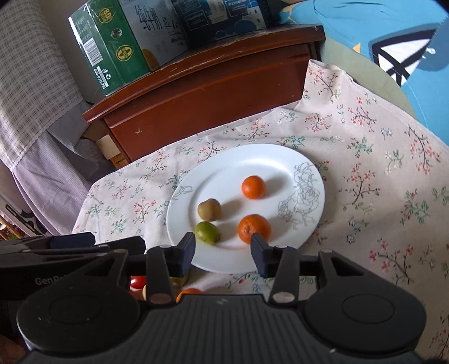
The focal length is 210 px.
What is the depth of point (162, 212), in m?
0.304
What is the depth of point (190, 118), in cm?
39.0
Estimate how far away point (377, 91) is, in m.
0.191
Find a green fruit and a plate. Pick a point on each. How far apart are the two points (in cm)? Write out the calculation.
Green fruit: at (206, 231), depth ≈ 22.5 cm
Plate: at (292, 205), depth ≈ 23.4 cm
Offset in the image plane ≈ 10.2 cm
Depth offset = 23.4 − 22.5 = 0.9 cm
Distance = √(offset in the image plane² + depth offset²) = √(10.2² + 0.9²) = 10.2 cm
